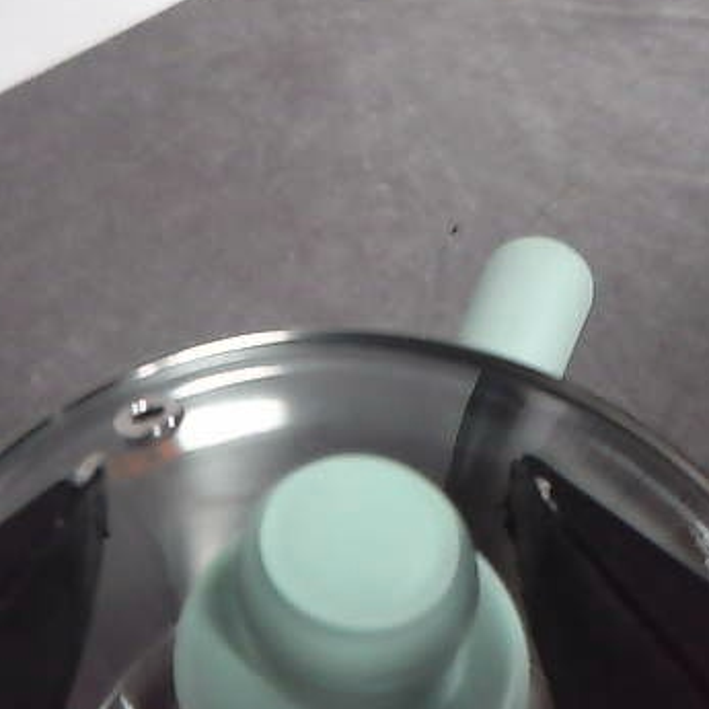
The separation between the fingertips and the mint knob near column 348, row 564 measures 1.1 cm.
